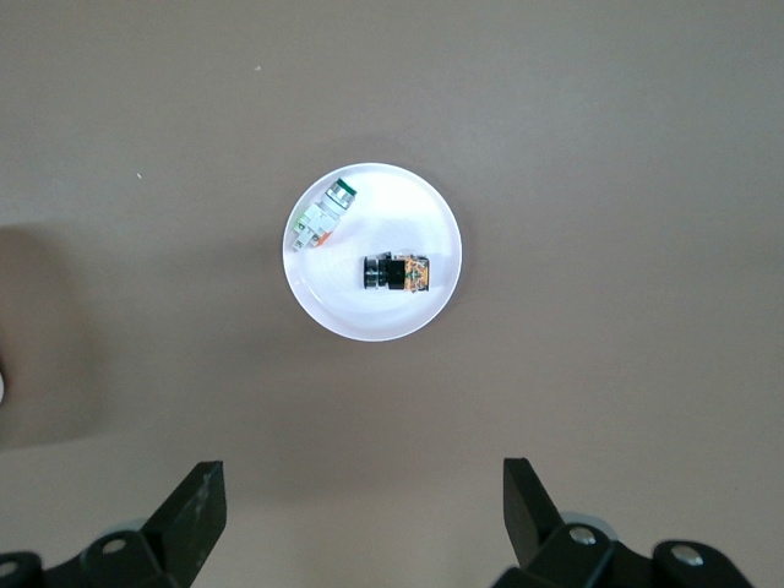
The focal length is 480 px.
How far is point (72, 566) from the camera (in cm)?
10.3
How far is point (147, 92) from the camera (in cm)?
47.2
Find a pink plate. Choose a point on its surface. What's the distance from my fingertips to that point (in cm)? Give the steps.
Where the fingertips would meet: pixel (363, 468), depth ≈ 16.4 cm
Pink plate: pixel (374, 321), depth ≈ 51.6 cm
Forward = object depth - fingertip depth = 51.6 - 16.4 = 35.2 cm
Right of the fingertips ≈ -1.1 cm
Down from the fingertips ≈ -3.2 cm
Total distance = √(forward² + right² + down²) = √(35.2² + (-1.1)² + (-3.2)²) = 35.4 cm
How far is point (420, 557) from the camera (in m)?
0.591
